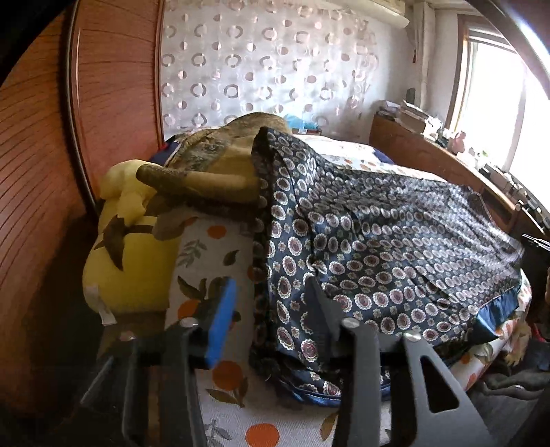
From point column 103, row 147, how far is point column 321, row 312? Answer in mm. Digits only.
782
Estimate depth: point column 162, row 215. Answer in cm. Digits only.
22.3
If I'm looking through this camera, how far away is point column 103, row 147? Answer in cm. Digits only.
50.8
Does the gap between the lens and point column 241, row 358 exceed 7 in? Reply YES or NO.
NO.
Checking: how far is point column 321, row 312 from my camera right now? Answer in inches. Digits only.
3.3
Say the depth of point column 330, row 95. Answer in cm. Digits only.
171.1
